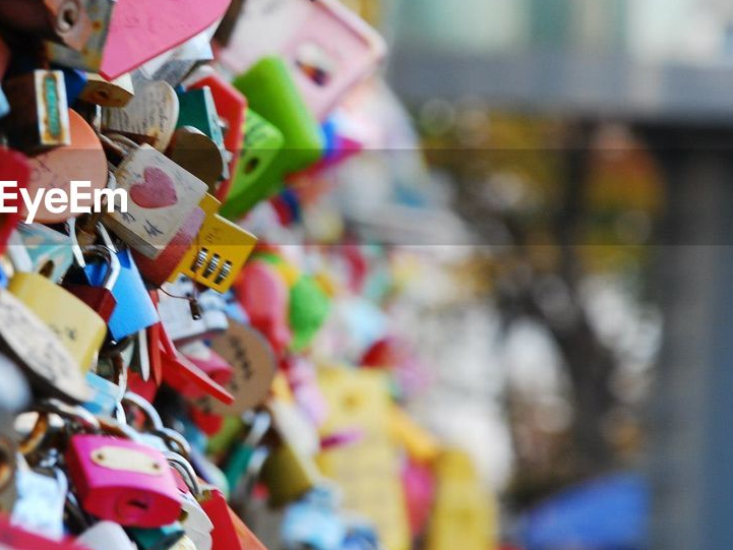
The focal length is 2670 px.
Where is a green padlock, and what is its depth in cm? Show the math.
Pixel: (288, 121)
Edge pixels: (266, 197), (284, 60)
Size in pixels = sqrt((284 - 266)^2 + (197 - 60)^2) = 138 px
Actual size ≈ 6.0 cm
Depth = focal length * actual size / size in pixels = 2670 * 6.0 / 138 = 116.1 cm
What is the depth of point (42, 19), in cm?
87.8
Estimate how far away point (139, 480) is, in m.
0.902
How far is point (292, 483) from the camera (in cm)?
123.6
